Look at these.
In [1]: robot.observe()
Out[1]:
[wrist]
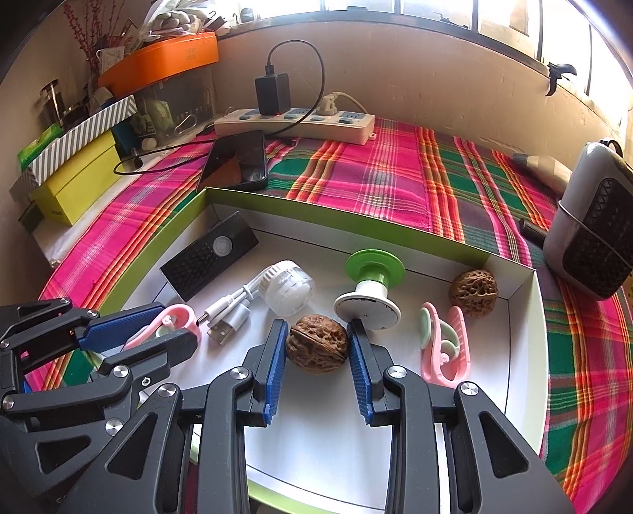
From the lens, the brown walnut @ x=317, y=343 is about 0.10 metres away.
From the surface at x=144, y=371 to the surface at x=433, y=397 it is 0.12 metres.
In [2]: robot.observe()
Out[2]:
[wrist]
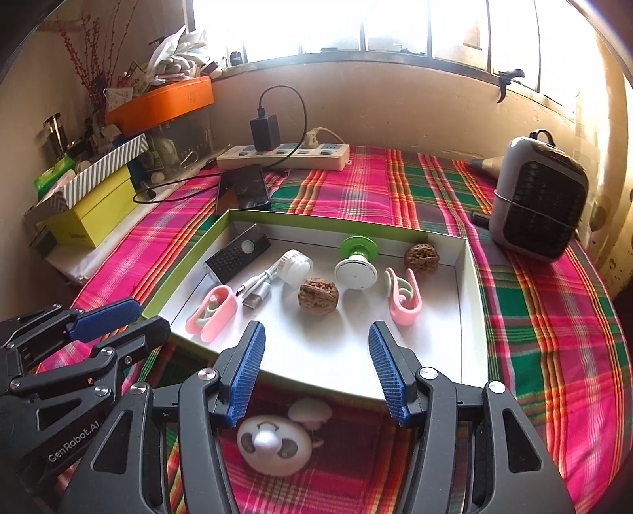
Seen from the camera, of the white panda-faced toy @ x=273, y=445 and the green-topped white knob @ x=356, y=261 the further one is the green-topped white knob.
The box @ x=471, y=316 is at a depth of 0.15 metres.
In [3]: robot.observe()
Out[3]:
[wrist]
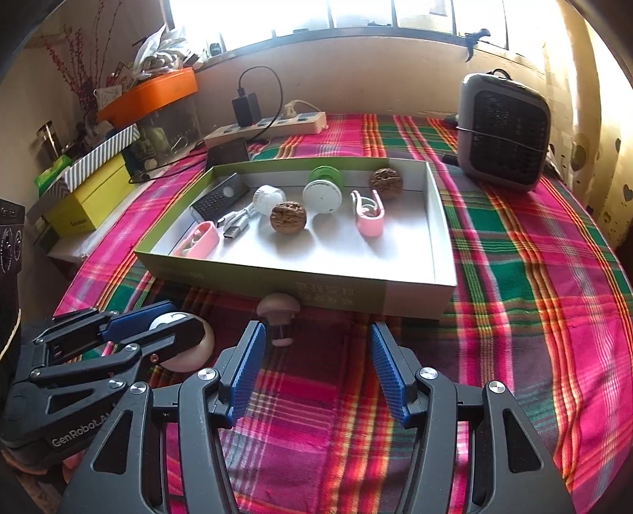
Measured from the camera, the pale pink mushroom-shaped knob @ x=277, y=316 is 0.14 metres away.
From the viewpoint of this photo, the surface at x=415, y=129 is 0.37 metres away.
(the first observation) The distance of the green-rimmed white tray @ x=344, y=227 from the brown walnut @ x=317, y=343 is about 0.07 metres.
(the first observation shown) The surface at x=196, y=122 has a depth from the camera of 0.41 metres.
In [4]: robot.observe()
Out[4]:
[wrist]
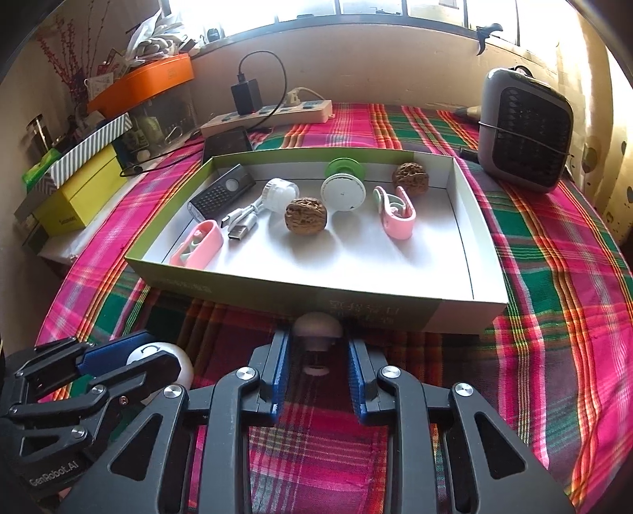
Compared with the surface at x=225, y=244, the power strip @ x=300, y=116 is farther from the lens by 0.17 metres.
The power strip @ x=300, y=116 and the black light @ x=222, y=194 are 0.24 metres apart.
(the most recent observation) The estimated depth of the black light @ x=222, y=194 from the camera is 0.20 metres.
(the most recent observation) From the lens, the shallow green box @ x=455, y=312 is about 0.10 metres away.
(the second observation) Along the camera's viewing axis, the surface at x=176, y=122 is 0.40 metres out.
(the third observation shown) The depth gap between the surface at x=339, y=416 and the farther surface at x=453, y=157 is 0.16 metres.
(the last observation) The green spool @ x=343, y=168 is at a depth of 0.19 metres.
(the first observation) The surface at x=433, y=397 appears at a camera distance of 0.07 metres.
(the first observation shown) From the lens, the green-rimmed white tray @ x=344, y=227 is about 0.15 metres away.
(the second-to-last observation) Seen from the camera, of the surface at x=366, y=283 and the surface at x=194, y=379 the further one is the surface at x=366, y=283.
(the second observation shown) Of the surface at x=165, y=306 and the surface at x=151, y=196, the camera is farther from the surface at x=151, y=196.
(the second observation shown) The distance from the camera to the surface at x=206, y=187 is 0.39 metres.
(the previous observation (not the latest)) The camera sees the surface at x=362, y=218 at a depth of 0.18 metres.
